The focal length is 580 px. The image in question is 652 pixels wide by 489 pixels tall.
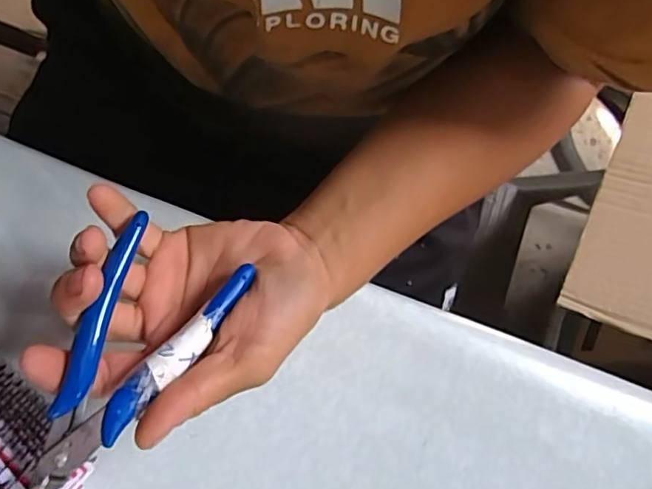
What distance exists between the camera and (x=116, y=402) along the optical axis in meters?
0.229

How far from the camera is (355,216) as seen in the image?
0.978 feet

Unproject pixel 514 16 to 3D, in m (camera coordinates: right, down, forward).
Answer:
(0.096, -0.117, 0.305)

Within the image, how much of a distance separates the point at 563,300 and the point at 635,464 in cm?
21.6

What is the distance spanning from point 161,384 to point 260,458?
0.103 meters

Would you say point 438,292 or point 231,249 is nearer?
point 231,249

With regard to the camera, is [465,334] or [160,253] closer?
[160,253]

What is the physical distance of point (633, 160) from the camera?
0.547 metres

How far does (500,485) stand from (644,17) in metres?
0.235

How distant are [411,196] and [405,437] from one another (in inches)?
5.15

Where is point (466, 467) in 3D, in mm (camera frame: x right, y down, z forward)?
(75, 119, 322)

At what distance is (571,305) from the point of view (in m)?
0.524

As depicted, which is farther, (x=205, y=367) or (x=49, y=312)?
(x=49, y=312)

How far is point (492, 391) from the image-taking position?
33.0cm

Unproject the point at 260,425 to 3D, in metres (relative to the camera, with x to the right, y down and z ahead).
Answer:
(-0.036, 0.099, 0.317)

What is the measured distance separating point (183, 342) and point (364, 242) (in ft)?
0.349

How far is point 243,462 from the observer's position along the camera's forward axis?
0.312m

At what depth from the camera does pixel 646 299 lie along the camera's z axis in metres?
0.512

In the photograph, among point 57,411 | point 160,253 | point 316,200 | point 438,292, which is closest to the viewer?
point 57,411

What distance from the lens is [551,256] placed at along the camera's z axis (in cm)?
118.9

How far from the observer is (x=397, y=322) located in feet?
1.086

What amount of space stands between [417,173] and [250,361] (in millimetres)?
132

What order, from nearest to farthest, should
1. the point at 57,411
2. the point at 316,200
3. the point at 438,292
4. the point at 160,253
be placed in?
the point at 57,411
the point at 160,253
the point at 316,200
the point at 438,292
